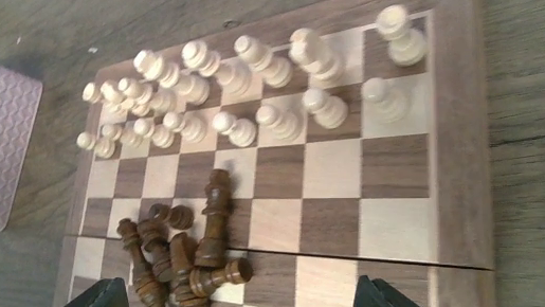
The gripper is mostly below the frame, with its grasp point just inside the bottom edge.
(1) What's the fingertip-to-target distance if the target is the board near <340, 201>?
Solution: 119 mm
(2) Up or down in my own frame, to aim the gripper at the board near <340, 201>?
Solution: down
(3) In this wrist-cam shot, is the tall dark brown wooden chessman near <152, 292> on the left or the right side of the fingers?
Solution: left
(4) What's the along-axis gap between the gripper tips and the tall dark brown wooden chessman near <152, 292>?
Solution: 111 mm
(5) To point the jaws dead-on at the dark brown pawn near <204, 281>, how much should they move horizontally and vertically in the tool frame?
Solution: left: 18 mm, down: 82 mm
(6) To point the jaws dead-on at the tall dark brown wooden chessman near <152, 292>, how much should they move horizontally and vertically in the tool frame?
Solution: left: 50 mm, down: 103 mm
